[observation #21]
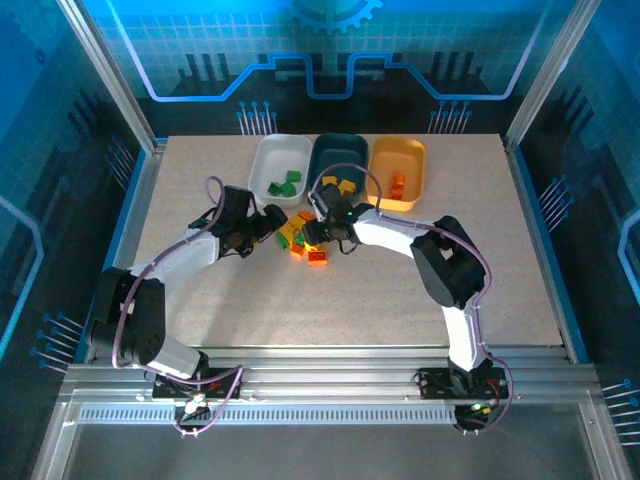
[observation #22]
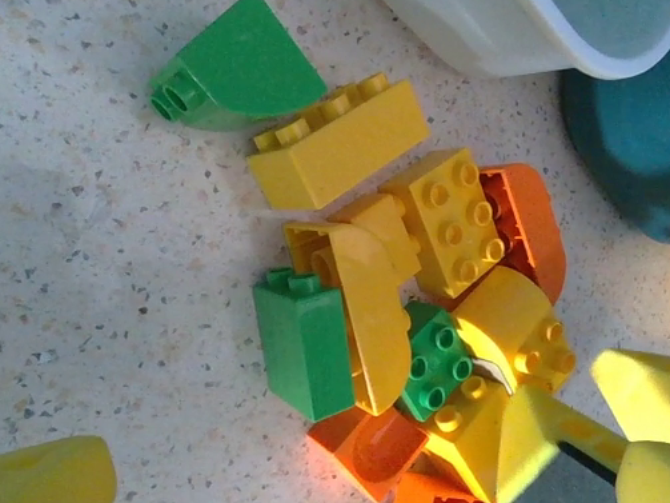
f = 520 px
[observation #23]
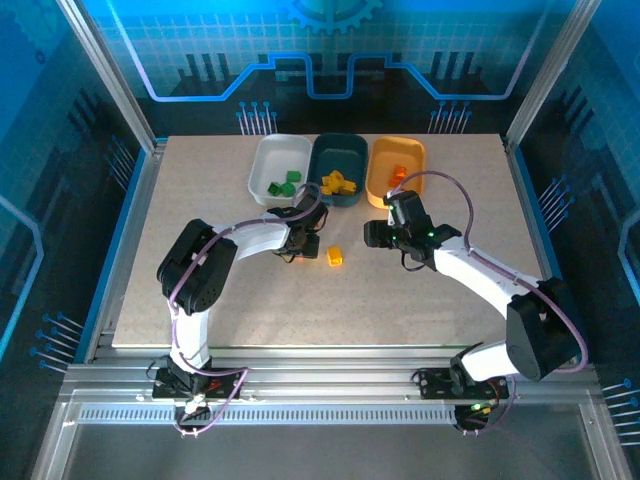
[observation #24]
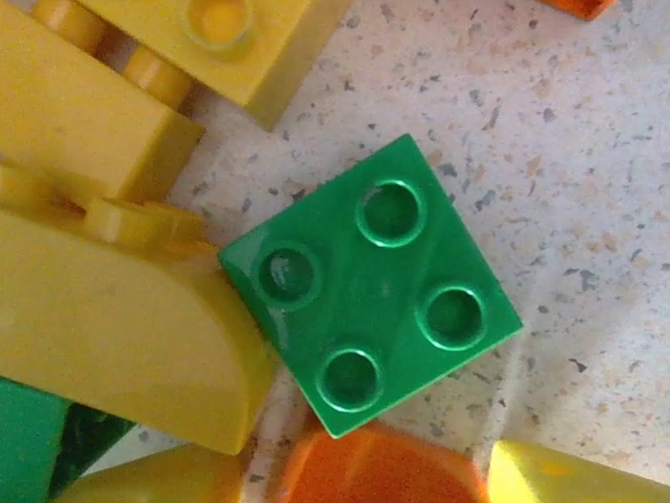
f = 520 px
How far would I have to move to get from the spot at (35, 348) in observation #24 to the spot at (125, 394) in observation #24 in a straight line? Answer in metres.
0.01

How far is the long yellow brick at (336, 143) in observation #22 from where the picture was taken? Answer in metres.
0.15

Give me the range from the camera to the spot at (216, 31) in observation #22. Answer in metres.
0.13

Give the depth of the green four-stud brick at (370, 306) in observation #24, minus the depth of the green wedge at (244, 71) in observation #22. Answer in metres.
-0.06

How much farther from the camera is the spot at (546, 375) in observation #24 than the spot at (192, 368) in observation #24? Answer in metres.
0.03

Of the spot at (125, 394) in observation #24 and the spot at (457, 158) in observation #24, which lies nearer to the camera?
spot at (125, 394) in observation #24

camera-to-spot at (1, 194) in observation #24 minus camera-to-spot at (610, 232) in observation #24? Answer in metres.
-0.02

